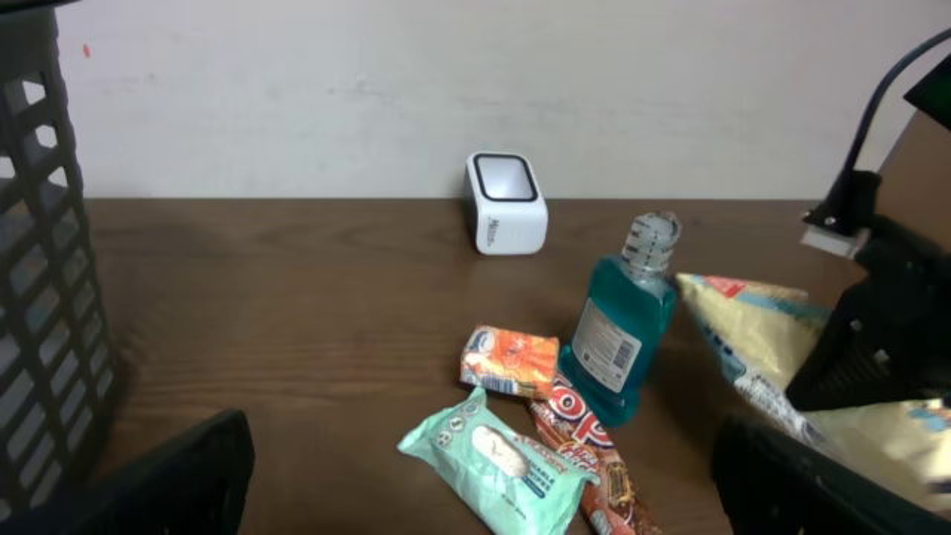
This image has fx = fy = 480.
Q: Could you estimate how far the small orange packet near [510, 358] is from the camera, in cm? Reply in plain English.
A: The small orange packet near [510, 358] is at a depth of 37.8cm.
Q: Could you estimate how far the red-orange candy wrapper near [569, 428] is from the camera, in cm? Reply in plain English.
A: The red-orange candy wrapper near [569, 428] is at a depth of 36.9cm.
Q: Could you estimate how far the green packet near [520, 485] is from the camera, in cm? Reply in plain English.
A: The green packet near [520, 485] is at a depth of 30.9cm.
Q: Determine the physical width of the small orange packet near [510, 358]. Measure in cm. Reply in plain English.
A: To grasp the small orange packet near [510, 358], the gripper must open about 5.1cm.
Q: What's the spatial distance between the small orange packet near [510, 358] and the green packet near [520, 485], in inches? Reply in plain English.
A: The green packet near [520, 485] lies at a distance from the small orange packet near [510, 358] of about 3.8in.
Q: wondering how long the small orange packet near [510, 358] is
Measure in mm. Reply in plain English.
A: Measured end to end, the small orange packet near [510, 358] is approximately 73mm.
